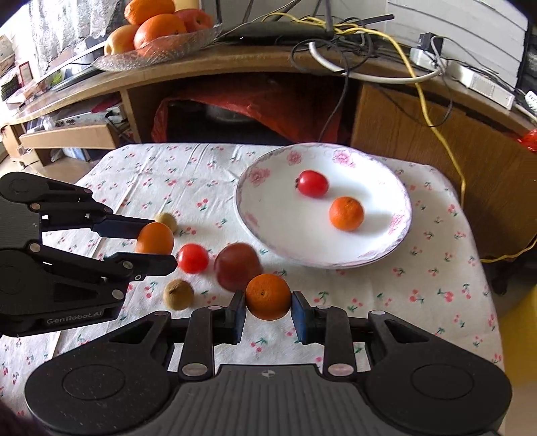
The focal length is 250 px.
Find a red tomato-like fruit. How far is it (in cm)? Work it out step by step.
Location: (312, 183)
Endpoints: (298, 177), (326, 191)
Size in pixels = √((326 - 298)² + (191 - 177)²) = 31 px
True size ≈ 3.4 cm
Distance from the camera = focal length × true size / size in pixels = 250 × 3.4 / 31 = 27.4 cm
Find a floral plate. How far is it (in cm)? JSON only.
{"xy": [288, 221], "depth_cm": 25.0}
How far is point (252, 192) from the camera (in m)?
0.26
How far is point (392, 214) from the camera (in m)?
0.23
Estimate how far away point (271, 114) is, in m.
0.37
